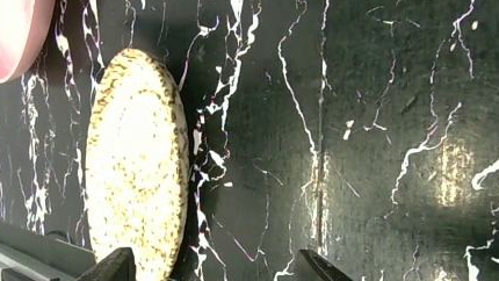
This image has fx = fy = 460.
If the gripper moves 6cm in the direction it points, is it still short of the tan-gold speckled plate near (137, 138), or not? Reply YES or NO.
YES
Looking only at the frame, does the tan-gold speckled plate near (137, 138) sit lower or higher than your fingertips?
higher
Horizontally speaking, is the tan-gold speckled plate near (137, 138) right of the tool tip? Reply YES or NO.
NO
